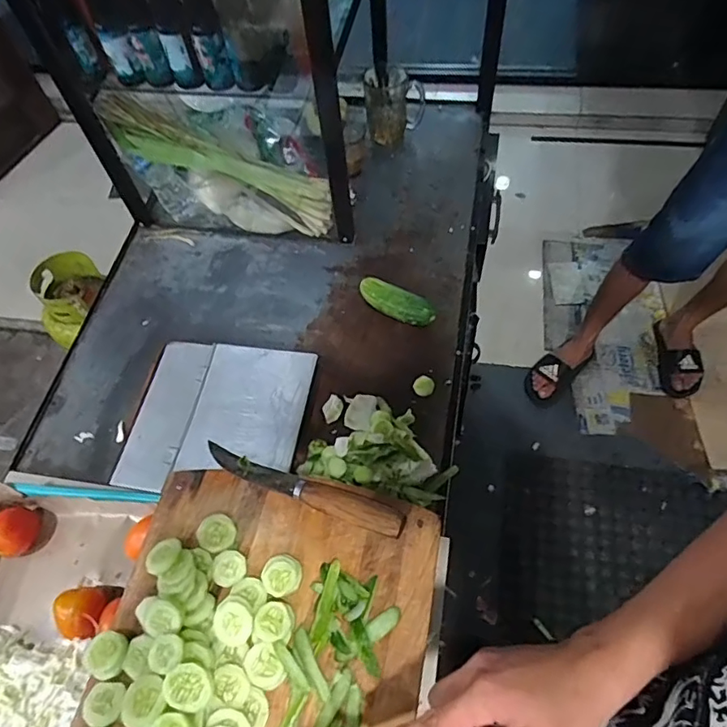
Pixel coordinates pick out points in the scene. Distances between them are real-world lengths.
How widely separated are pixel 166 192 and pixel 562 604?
4.285 feet

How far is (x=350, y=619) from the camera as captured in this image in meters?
0.446

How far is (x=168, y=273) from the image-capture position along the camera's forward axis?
35.50 inches

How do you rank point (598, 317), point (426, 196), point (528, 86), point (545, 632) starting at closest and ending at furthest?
point (426, 196), point (545, 632), point (598, 317), point (528, 86)

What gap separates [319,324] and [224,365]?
157 millimetres

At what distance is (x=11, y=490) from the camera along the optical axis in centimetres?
65.1

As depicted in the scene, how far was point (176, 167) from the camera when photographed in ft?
2.801

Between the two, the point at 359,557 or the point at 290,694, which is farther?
the point at 359,557

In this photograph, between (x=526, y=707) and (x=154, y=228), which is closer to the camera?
(x=526, y=707)

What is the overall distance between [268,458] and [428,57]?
248.2 cm

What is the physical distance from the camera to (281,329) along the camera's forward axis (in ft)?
2.732

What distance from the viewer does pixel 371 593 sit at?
46.1 centimetres

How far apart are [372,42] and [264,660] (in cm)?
100.4

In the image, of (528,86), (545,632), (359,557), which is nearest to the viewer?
(359,557)

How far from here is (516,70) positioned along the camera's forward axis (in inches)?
92.00

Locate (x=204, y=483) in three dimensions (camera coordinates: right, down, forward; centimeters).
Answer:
(-16.1, 12.3, 53.2)

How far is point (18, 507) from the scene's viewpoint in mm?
655

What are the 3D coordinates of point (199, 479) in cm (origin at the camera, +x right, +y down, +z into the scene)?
(-16.7, 12.0, 53.6)

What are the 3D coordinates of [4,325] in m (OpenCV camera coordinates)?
(-1.353, -0.133, 2.045)

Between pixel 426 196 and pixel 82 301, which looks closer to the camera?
pixel 426 196

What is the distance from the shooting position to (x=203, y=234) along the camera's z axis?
94.8cm

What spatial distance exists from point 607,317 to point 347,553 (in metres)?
1.302

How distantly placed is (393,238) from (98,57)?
47.2 centimetres
